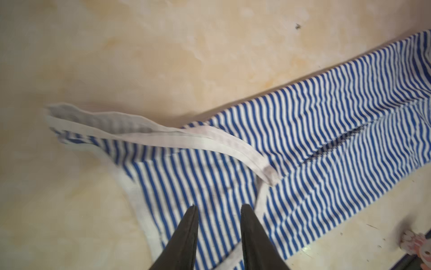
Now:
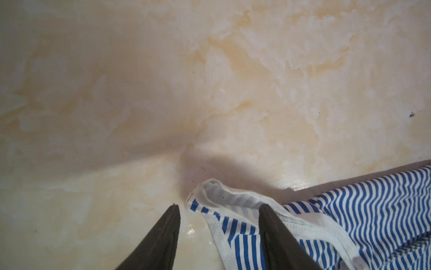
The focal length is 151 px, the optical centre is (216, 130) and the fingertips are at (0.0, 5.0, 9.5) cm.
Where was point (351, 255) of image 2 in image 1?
[260, 165]
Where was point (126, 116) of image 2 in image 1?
out of view
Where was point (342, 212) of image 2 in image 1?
[242, 127]
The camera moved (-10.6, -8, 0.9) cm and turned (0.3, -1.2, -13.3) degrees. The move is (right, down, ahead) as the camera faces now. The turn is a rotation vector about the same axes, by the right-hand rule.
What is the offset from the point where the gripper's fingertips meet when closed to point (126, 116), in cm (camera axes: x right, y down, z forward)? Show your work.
In image 1: out of view, so can't triangulate
Depth by eye ≈ 12.4 cm
Right of the camera = (x - centre x) × depth / focal length = (126 - 216) × 12.4 / 151 = -7.4 cm
Down from the camera = (y - centre y) × depth / focal length = (116 - 130) × 12.4 / 151 = -1.1 cm
From the fingertips = (right, down, depth) - fingertips = (-7.4, -1.1, 12.4) - (0.0, 5.0, 9.5) = (-7.4, -6.1, 2.9) cm
Between the fingers? no
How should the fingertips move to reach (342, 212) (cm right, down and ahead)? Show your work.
In image 1: (242, 127)
Lens distortion: small
Corrected for the turn = (242, 127) rotated by (-0.3, 1.2, 13.3) degrees = (245, 134)
Disparity in x = 245 - 342 = -97 px
Pixels from centre = 245 - 216 = 29 px
Depth = (focal length × move right - pixels from centre × move ahead) / disparity = (151 × (-10.6) - 29 × 0.9) / (-97) = (-1600.6 - 26.1) / (-97) = -1626.7 / (-97) = 16.8 cm
Right of the camera ≈ 14.1 cm
Down from the camera ≈ 8.5 cm
From the fingertips = (right, down, depth) - fingertips = (14.1, 8.5, 16.8) - (0.0, 5.0, 9.5) = (14.1, 3.5, 7.3) cm
Between the fingers? no
